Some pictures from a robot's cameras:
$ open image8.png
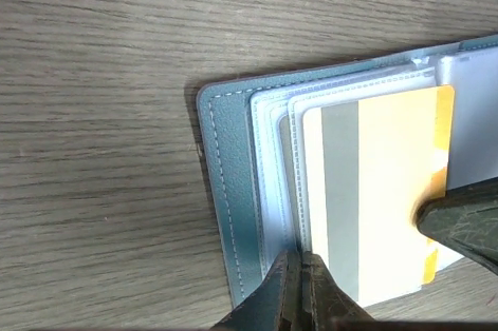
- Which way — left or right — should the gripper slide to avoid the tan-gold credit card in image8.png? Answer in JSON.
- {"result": "left"}
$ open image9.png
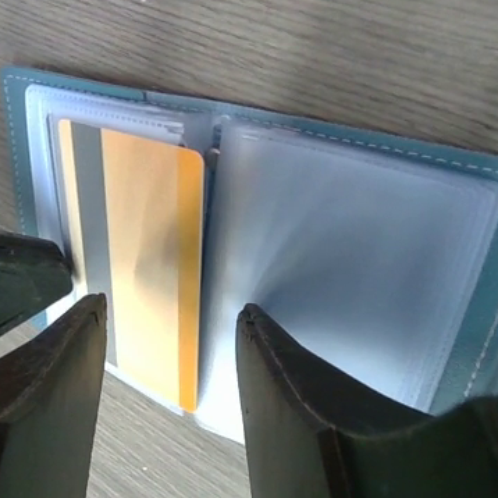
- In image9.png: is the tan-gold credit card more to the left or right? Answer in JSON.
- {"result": "left"}
